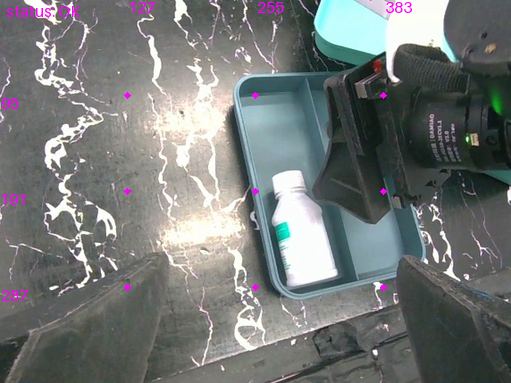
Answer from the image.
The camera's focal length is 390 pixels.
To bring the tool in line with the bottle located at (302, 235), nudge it right.
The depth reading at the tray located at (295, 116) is 40.2 centimeters.
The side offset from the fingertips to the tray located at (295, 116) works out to 1.1 centimeters to the right.
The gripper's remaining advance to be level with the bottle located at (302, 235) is 11.8 centimeters.
